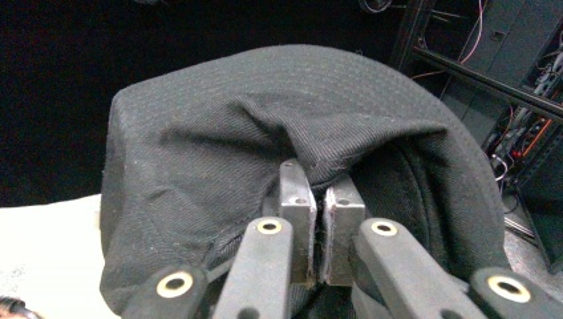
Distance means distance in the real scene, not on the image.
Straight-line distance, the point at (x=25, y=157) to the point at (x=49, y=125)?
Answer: I'd say 143 millimeters.
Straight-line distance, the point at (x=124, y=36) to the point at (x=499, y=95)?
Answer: I'd say 1254 millimeters.
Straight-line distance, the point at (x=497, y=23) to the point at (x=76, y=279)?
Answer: I'd say 1455 millimeters.
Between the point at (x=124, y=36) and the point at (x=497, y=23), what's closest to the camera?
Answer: It's the point at (x=124, y=36).
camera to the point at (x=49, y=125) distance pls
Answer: Somewhere near 902 millimeters.
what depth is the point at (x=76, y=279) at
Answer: That's 408 millimeters.
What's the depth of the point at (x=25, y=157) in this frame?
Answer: The depth is 928 millimeters.
